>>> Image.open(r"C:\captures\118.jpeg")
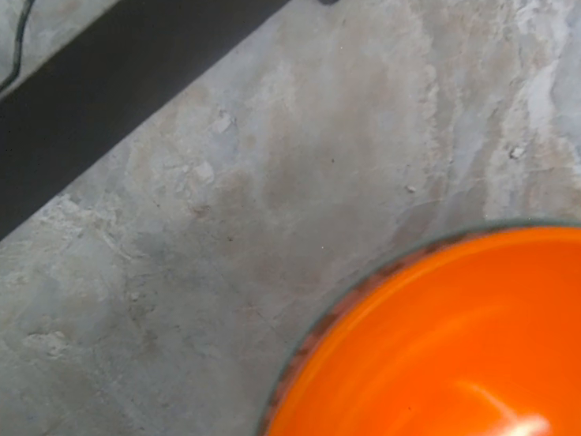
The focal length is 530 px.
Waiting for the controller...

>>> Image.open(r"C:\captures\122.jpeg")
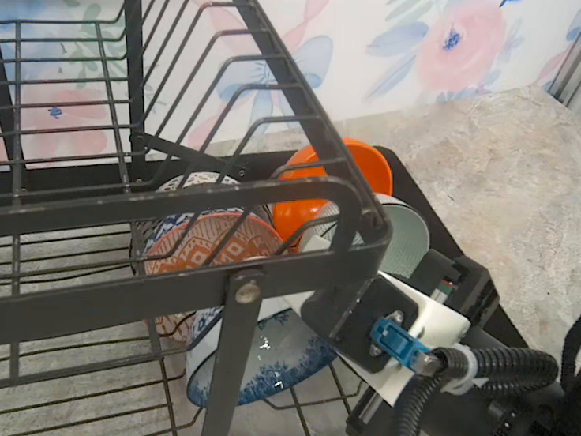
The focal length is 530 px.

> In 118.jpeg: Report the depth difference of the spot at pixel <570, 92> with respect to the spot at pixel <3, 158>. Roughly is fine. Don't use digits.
six centimetres
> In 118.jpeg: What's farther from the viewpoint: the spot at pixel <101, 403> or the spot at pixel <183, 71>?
the spot at pixel <101, 403>
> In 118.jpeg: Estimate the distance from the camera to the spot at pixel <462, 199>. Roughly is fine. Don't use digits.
seventeen centimetres
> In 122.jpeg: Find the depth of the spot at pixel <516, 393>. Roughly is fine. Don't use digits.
twenty-four centimetres
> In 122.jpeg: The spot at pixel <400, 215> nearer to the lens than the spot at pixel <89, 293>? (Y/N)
N
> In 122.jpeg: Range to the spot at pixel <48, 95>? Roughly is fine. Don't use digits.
forty-nine centimetres
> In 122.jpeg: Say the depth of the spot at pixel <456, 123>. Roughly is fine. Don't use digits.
seventy-three centimetres
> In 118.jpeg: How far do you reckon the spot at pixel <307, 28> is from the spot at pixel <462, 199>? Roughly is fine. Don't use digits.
seven centimetres
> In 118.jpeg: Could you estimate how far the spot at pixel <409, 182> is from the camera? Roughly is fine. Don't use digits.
seventeen centimetres
